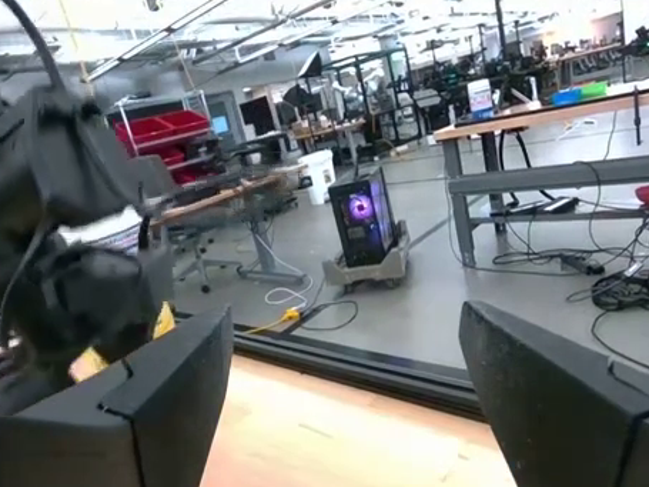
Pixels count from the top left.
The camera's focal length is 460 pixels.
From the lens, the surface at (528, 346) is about 0.08 m away.
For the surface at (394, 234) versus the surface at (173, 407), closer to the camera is the surface at (173, 407).
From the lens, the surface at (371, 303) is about 2.55 m away.
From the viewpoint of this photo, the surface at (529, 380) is 0.08 m away.
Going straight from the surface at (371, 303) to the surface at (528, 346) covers 2.50 m.
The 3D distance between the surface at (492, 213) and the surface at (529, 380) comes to 2.80 m.
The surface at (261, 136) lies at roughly 4.77 m from the camera.
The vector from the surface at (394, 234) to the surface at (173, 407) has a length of 2.89 m.
